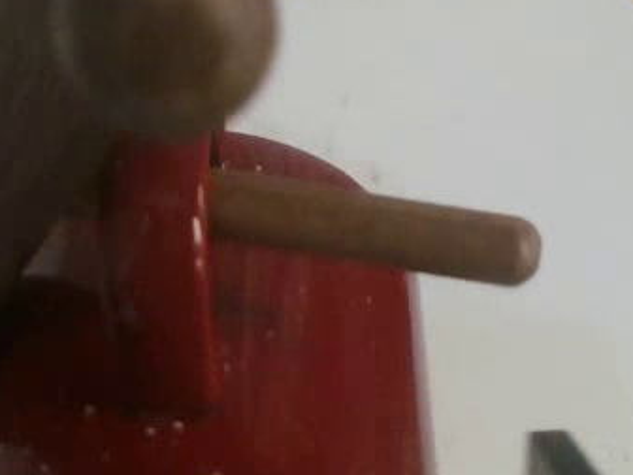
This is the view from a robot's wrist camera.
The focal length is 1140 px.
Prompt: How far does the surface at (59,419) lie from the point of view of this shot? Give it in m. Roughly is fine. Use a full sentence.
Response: From where the picture was taken, the surface at (59,419) is about 0.13 m away.

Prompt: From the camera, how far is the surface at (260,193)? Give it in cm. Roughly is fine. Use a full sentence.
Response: The camera sees the surface at (260,193) at a depth of 15 cm.

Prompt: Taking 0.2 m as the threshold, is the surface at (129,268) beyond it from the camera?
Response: no

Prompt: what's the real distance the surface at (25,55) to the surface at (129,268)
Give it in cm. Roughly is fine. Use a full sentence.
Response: The surface at (25,55) and the surface at (129,268) are 3 cm apart.

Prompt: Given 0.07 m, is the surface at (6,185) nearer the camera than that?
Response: no

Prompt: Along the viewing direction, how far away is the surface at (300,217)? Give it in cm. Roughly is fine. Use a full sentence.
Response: The range from the camera to the surface at (300,217) is 15 cm.

